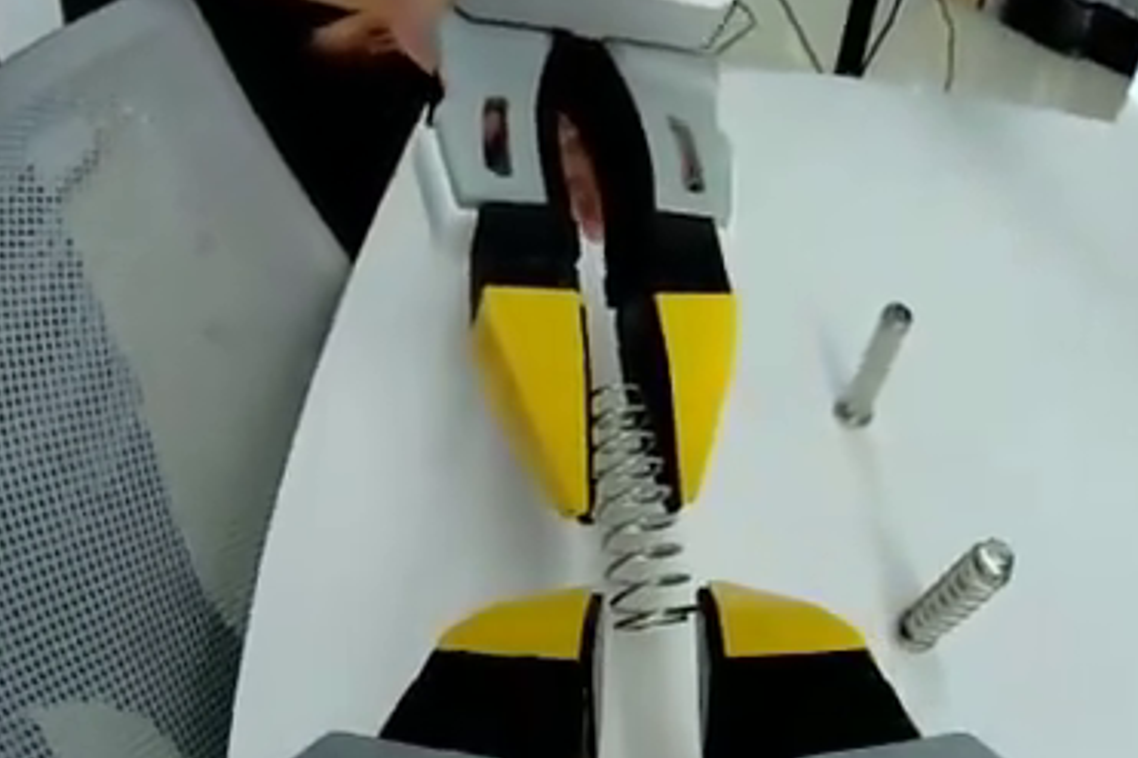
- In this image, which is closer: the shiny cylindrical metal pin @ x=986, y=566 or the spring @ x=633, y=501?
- the spring
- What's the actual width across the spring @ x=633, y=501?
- 1.5 centimeters
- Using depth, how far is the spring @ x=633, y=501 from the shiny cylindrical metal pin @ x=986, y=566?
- 10.5 centimeters
